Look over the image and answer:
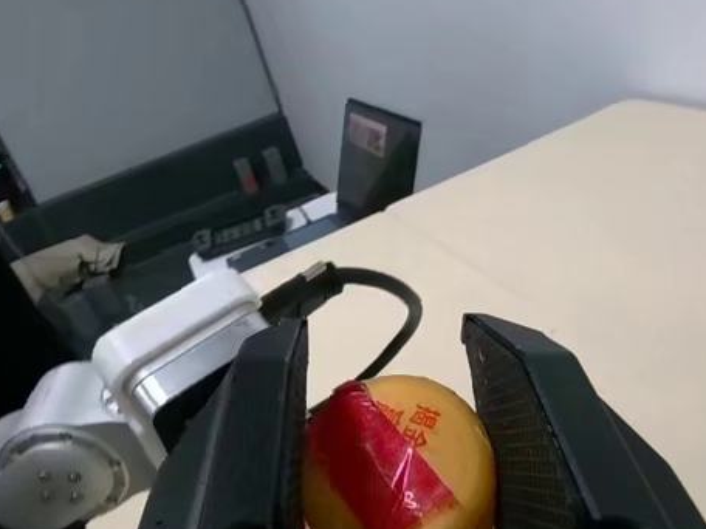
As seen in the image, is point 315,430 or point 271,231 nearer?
point 315,430

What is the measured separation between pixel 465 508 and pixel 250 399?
0.03m

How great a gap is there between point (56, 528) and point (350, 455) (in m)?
0.22

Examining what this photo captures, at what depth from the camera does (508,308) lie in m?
0.49

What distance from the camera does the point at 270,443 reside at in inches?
2.58

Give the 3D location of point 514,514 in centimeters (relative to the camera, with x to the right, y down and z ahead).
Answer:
(2.0, 3.2, 7.7)

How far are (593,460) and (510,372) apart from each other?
2.0 cm

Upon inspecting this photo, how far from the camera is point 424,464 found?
79 millimetres

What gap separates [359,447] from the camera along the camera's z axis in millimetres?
82

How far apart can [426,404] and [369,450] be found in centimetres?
1.1

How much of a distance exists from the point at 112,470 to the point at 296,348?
18.6cm

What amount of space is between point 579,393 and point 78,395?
212mm

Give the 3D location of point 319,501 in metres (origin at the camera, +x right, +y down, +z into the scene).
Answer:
(-0.004, 0.032, 0.081)

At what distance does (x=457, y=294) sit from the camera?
53.4 cm

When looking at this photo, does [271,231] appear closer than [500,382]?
No

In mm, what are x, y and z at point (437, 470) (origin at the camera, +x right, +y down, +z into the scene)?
(11, 27, 79)

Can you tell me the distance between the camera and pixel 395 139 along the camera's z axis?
0.92 metres

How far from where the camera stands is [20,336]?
84.8 cm

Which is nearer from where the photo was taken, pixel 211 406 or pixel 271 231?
pixel 211 406

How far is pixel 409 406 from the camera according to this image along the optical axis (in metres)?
0.09

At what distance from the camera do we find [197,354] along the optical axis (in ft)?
0.54
